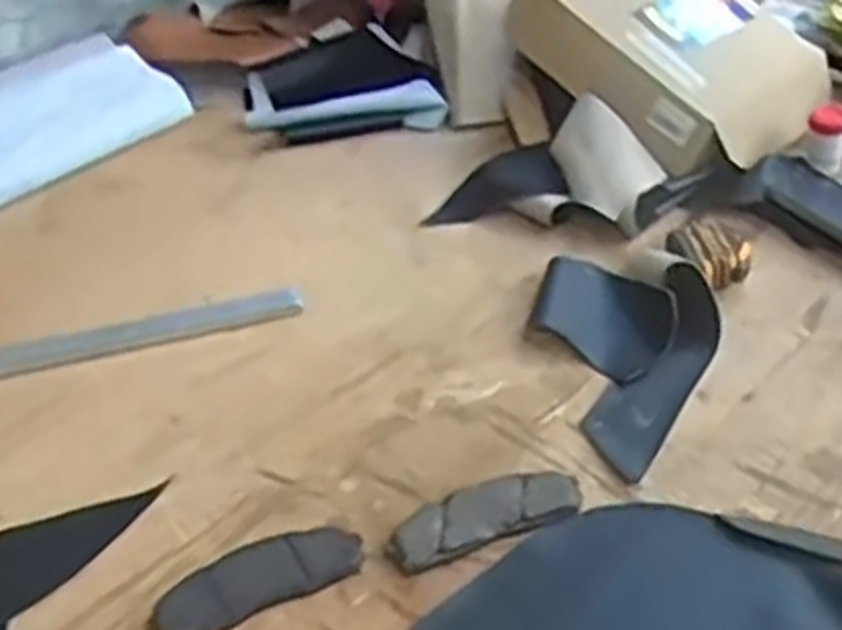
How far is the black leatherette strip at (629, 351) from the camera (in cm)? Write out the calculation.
Edge pixels: (628, 277), (628, 483)
Physical span: about 17.6 cm
Apparent span = 483 - 277 = 206 px
Focal length: about 1140 px
Distance from the camera = focal length * physical span / apparent span = 1140 * 17.6 / 206 = 97.4 cm
